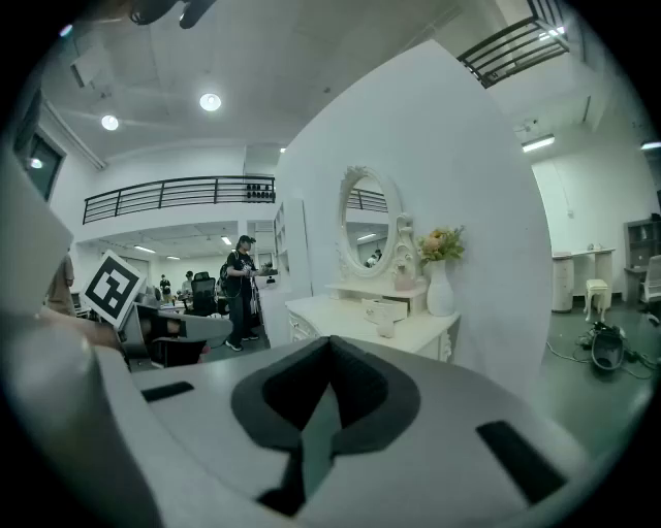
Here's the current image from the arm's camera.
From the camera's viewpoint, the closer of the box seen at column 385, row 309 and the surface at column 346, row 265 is the box seen at column 385, row 309.
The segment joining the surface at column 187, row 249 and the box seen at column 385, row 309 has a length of 544.1 centimeters.
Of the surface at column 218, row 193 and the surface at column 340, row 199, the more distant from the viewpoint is the surface at column 218, row 193.
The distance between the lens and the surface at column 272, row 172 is 405.4 centimeters.
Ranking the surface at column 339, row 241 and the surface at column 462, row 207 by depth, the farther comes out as the surface at column 339, row 241.
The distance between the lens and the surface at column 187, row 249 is 364.3 centimeters.
